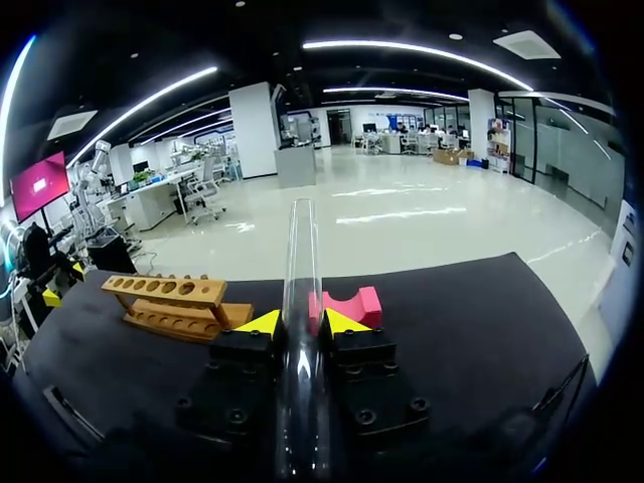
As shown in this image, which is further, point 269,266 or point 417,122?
point 417,122

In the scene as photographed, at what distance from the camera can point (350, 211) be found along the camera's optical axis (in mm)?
2548

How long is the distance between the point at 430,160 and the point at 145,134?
27.214ft

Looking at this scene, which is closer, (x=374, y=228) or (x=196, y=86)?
(x=374, y=228)

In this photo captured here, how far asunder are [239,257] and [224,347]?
194.5cm

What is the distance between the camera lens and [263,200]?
329.1 cm

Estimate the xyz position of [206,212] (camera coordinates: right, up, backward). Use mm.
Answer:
(-1503, 313, -2879)

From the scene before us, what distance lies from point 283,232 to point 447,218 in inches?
75.44

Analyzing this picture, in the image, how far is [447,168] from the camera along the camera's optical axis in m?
4.130

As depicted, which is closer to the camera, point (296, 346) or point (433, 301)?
point (296, 346)

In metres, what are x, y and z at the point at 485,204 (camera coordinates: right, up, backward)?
(2.643, 0.438, -2.347)

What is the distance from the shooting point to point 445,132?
16.287ft

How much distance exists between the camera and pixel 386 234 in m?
1.987

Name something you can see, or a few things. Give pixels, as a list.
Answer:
- clear tube (300, 262)

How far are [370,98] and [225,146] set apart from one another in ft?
14.021

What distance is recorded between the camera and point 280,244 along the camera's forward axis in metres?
2.050

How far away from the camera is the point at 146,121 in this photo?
3.860 m

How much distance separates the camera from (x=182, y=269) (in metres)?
1.791
